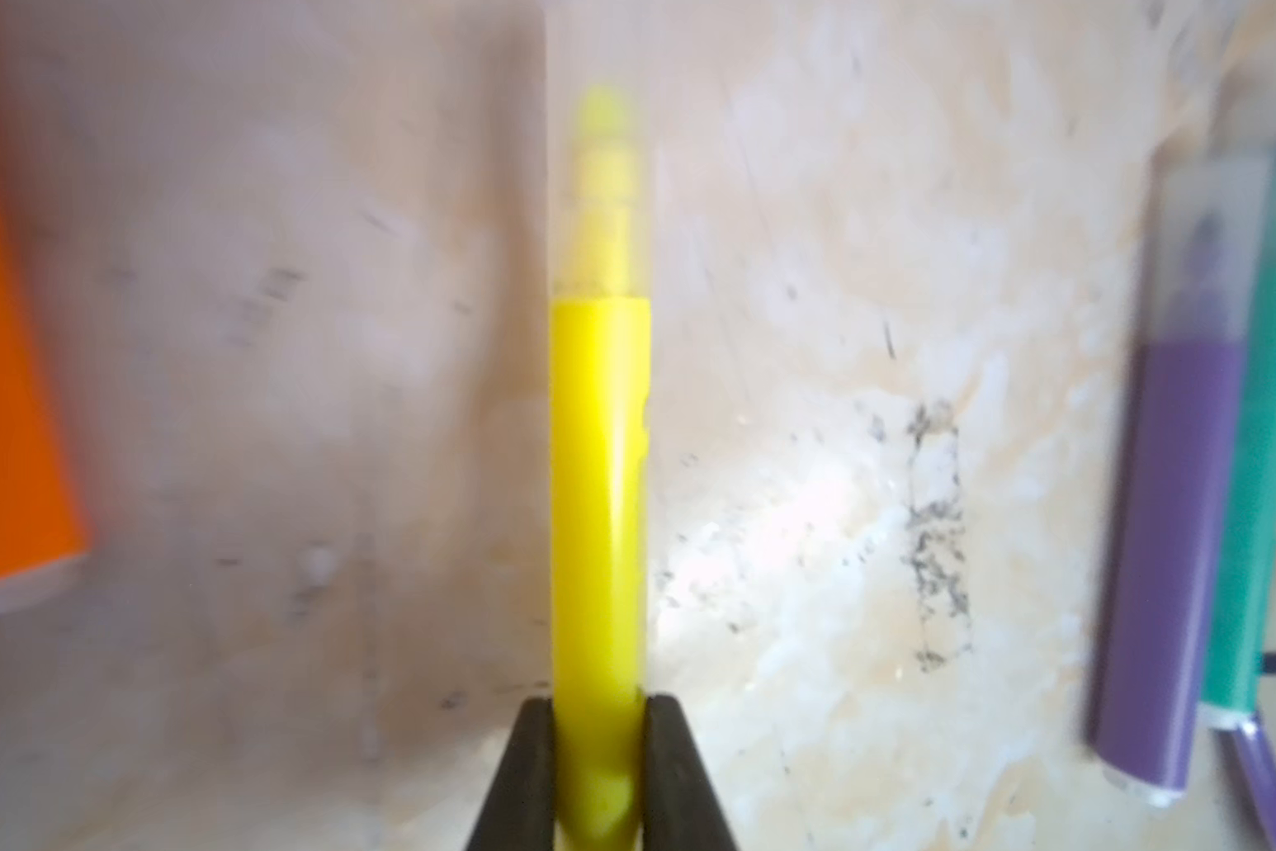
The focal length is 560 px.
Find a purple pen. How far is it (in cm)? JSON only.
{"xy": [1211, 195], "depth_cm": 12.6}
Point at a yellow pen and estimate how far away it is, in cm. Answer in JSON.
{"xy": [606, 786], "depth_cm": 8.1}
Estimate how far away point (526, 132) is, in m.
0.101
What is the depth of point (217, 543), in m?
0.099
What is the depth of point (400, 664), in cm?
10.6
